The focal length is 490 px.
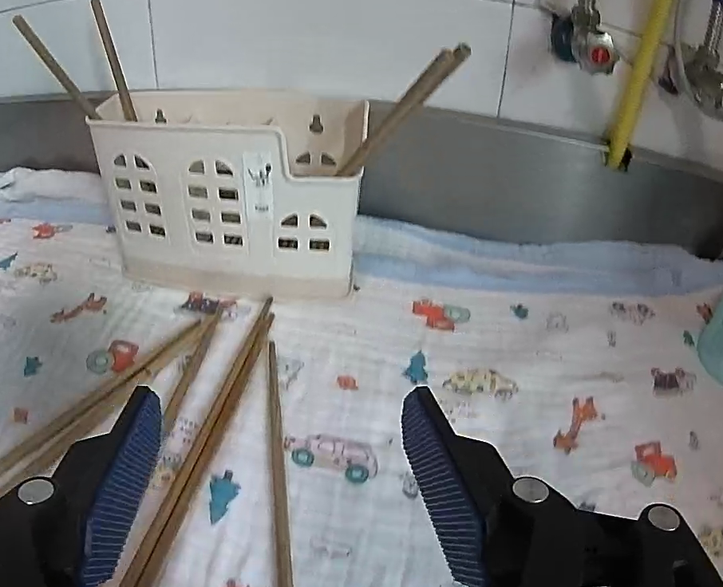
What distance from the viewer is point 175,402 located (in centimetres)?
28.3

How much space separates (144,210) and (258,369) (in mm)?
144

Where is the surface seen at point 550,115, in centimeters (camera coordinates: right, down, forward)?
(18.1, -16.1, 41.3)

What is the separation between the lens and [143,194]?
0.32 metres

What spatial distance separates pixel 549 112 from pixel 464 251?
15.5cm

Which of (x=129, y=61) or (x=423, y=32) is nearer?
(x=423, y=32)

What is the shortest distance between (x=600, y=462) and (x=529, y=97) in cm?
30.9

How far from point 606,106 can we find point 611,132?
0.03 meters

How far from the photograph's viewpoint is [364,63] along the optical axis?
403 millimetres

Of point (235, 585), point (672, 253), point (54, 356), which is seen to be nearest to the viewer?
point (235, 585)

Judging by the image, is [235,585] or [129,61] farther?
[129,61]

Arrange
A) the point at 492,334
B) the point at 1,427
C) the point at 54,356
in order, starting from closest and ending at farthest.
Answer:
1. the point at 1,427
2. the point at 54,356
3. the point at 492,334

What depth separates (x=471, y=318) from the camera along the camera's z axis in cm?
37.7

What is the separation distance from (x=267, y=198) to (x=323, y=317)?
10.0 cm

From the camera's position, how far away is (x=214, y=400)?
0.29 meters

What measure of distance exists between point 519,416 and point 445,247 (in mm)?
190

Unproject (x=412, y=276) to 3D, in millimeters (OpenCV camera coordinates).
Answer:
(42, -14, 409)

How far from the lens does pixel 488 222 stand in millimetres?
459

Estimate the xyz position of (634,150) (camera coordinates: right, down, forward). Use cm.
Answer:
(26.9, -13.1, 40.7)

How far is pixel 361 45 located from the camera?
1.286 ft

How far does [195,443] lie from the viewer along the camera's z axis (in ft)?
0.86

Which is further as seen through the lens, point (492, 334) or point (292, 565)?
point (492, 334)

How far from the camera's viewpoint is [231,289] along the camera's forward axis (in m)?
0.37
